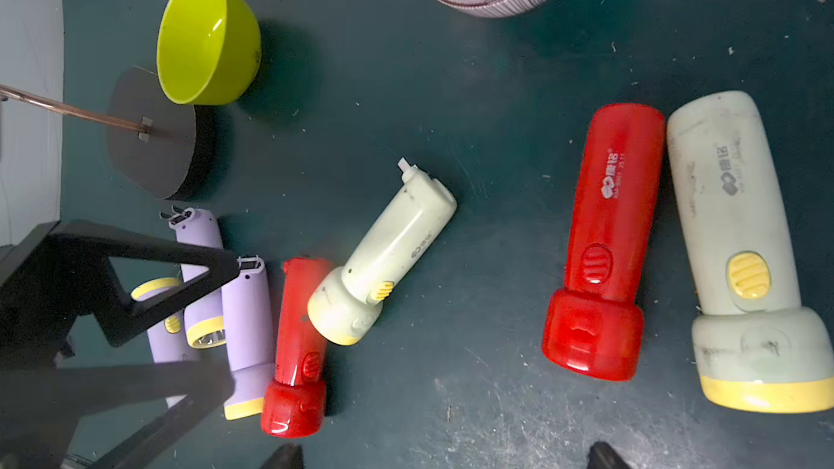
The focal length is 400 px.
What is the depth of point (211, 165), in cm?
43.0
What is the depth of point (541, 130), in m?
0.246
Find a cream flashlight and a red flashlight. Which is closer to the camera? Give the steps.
Cream flashlight: pixel (390, 254), depth ≈ 25.7 cm
Red flashlight: pixel (604, 241), depth ≈ 18.8 cm
Compare the depths: 18.8 < 25.7
Closer: red flashlight
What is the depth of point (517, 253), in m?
0.249
